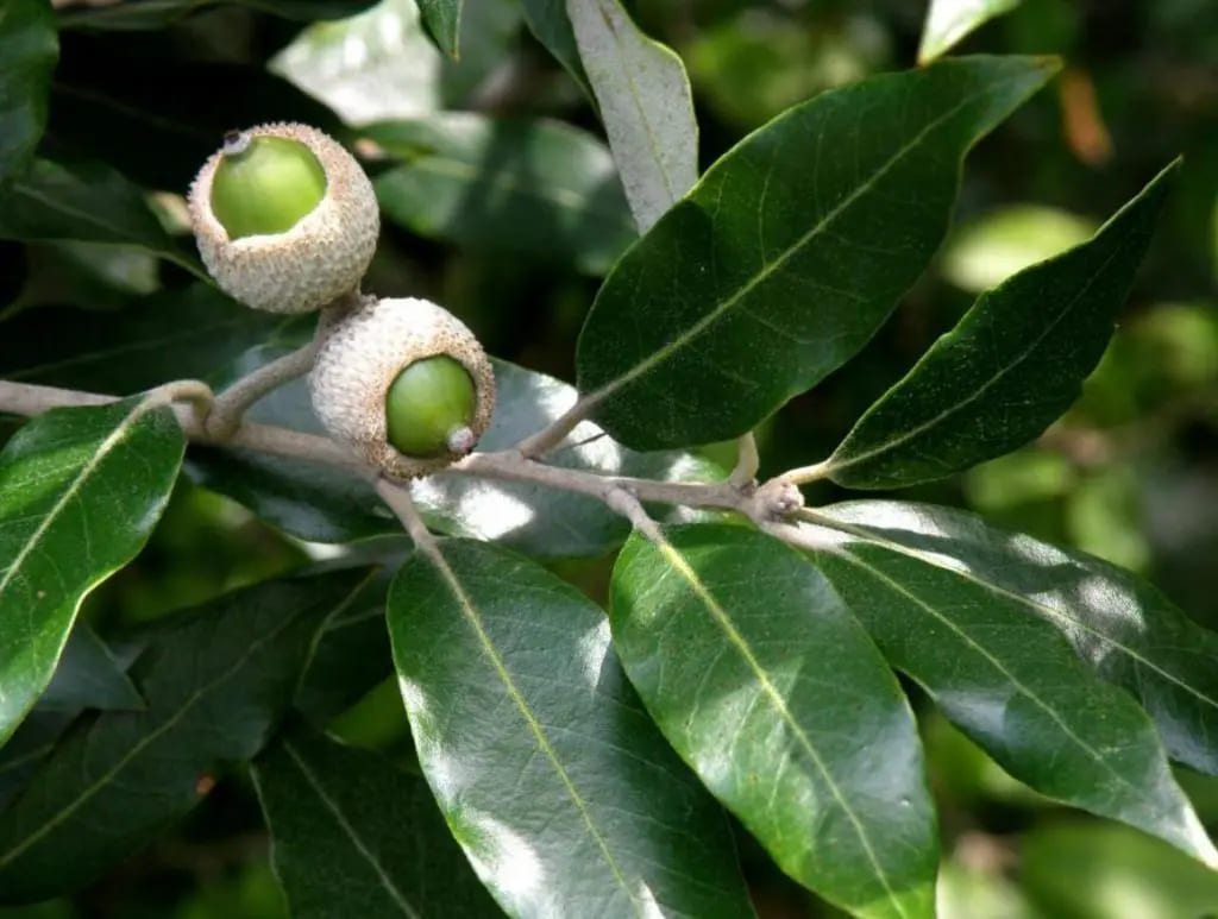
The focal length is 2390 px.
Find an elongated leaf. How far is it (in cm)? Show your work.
Position in the image: (446, 495)
Edges: (187, 469), (720, 476)
Span in pixels = √((720 − 187)² + (476 − 469)²) = 533 px
Real span ≈ 5.3 cm
Distance = focal length × real span ÷ span in pixels = 2390 × 5.3 ÷ 533 = 23.8 cm
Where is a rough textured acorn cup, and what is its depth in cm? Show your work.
Position in the image: (302, 246)
Edges: (212, 275), (372, 193)
Span in pixels = √((372 − 212)² + (275 − 193)²) = 180 px
Real span ≈ 1.6 cm
Distance = focal length × real span ÷ span in pixels = 2390 × 1.6 ÷ 180 = 21.2 cm
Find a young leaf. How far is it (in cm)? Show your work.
Position in the image: (789, 251)
Edges: (602, 422), (1025, 57)
Span in pixels = √((1025 − 602)² + (422 − 57)²) = 559 px
Real span ≈ 4.7 cm
Distance = focal length × real span ÷ span in pixels = 2390 × 4.7 ÷ 559 = 20.1 cm
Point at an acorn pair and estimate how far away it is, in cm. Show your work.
Position in the image: (320, 260)
Edges: (225, 139), (457, 458)
Span in pixels = √((457 − 225)² + (458 − 139)²) = 394 px
Real span ≈ 3.5 cm
Distance = focal length × real span ÷ span in pixels = 2390 × 3.5 ÷ 394 = 21.2 cm
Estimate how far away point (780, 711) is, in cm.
18.7
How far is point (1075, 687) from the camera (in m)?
0.192
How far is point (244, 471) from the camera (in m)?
0.237
